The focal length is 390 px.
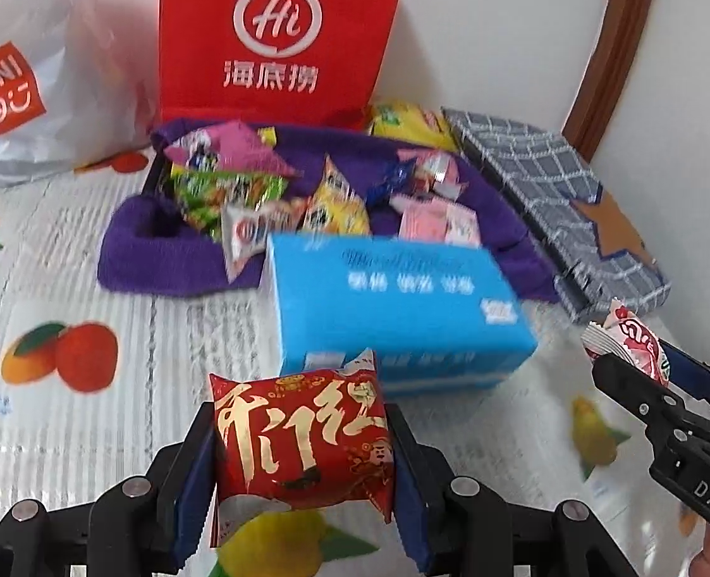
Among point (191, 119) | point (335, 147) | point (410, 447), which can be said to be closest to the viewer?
point (410, 447)

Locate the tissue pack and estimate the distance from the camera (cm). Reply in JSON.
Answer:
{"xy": [401, 317], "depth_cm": 19.6}

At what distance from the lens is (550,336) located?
0.31 m

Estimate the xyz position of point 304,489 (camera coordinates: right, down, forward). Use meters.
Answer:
(-0.012, 0.051, 0.089)

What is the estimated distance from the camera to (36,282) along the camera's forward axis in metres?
0.21

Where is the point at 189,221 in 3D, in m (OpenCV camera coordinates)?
(-0.116, -0.049, 0.256)

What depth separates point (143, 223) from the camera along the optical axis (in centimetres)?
22.8

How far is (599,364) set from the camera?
16.2 centimetres

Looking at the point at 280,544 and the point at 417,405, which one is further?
the point at 417,405

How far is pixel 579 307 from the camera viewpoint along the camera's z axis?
0.33 m

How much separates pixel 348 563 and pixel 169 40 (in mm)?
429

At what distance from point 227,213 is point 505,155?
0.43 m

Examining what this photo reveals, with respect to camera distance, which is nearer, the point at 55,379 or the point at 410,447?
the point at 410,447

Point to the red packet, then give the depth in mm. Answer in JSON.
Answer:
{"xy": [303, 446], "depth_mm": 93}

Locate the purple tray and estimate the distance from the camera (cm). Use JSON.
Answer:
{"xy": [155, 266], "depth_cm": 22.0}

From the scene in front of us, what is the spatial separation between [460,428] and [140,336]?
0.21 m

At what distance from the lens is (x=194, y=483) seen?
7.3 centimetres

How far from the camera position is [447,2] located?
0.43 metres

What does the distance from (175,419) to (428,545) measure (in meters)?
0.16

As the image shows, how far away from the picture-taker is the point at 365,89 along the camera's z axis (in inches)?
14.96
